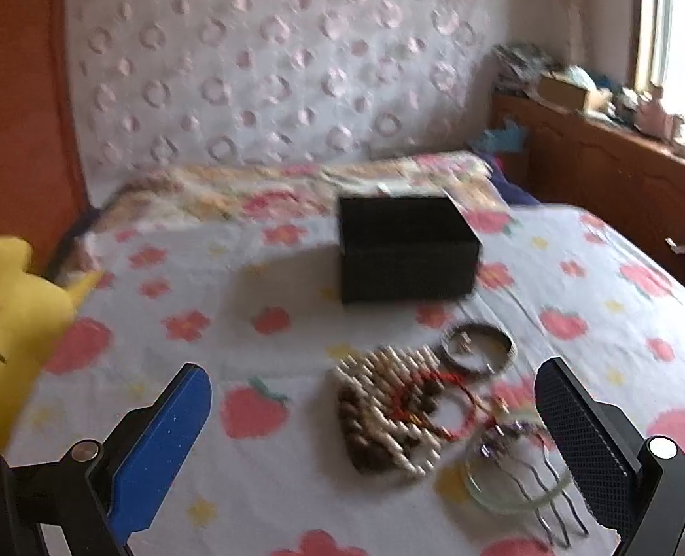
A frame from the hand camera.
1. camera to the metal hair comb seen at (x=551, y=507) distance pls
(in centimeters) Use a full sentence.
The camera is separated from the metal hair comb seen at (x=551, y=507) by 19.1 cm.
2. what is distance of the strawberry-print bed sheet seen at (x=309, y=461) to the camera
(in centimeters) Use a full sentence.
The strawberry-print bed sheet seen at (x=309, y=461) lies at roughly 23.5 cm from the camera.
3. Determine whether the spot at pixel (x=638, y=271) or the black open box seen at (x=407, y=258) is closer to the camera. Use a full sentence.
Of the spot at pixel (x=638, y=271) and the black open box seen at (x=407, y=258), the camera is closer to the black open box seen at (x=407, y=258).
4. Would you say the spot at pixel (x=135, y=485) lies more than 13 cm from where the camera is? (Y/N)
N
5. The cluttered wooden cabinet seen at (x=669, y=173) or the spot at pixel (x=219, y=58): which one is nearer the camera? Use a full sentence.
For the cluttered wooden cabinet seen at (x=669, y=173) versus the spot at pixel (x=219, y=58), closer to the camera is the cluttered wooden cabinet seen at (x=669, y=173).
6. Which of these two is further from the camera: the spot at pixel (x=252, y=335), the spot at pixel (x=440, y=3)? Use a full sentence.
Of the two, the spot at pixel (x=252, y=335) and the spot at pixel (x=440, y=3), the farther is the spot at pixel (x=440, y=3).
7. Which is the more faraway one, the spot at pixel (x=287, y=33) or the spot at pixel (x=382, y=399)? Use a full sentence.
Of the spot at pixel (x=287, y=33) and the spot at pixel (x=382, y=399), the camera is farther from the spot at pixel (x=287, y=33).
